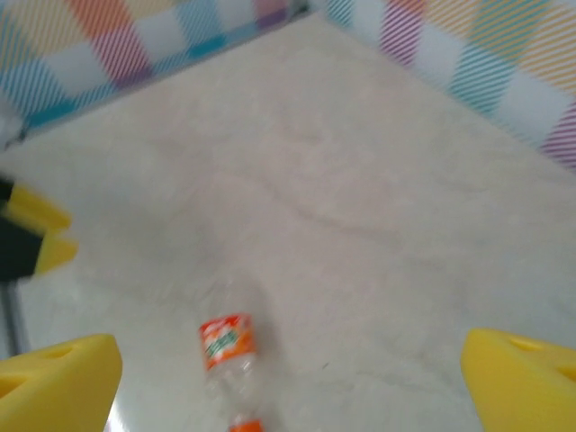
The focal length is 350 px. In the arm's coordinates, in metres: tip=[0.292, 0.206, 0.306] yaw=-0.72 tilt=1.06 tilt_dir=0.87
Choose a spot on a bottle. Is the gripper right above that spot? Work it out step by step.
Bottle: pixel (225, 305)
Spot straight below the gripper: (300, 429)
Gap right in the image ≈ -0.085 m
Gap up in the image ≈ 0.127 m
Image right, in the arm's axes = (cos(yaw), sin(yaw)) = (cos(-0.72), sin(-0.72)) = (0.752, -0.659)
Image up, in the arm's axes = (-sin(yaw), cos(yaw)) = (0.659, 0.752)
Move = gap right · image right + gap up · image up = -0.085 · (0.752, -0.659) + 0.127 · (0.659, 0.752) = (0.020, 0.152) m
New position = tip + move = (0.292, 0.206) + (0.020, 0.152) = (0.312, 0.358) m
Distance to move = √(0.020² + 0.152²) = 0.153 m
Lined up (within 0.02 m)? 0.153 ≥ 0.02, so no
